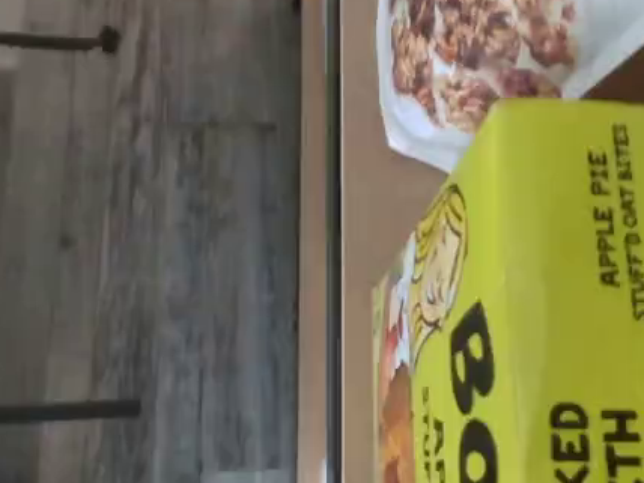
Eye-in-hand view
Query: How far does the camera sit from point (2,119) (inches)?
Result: The camera is 44.8 inches from point (2,119).
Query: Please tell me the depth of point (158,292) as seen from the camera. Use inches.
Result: The camera is 42.2 inches from point (158,292).
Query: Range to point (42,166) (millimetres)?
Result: It's 1118 millimetres away.
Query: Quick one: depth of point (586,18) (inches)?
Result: Looks like 9.0 inches.
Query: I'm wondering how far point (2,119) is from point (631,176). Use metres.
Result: It comes to 1.069 metres.
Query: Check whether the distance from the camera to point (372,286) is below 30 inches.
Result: yes
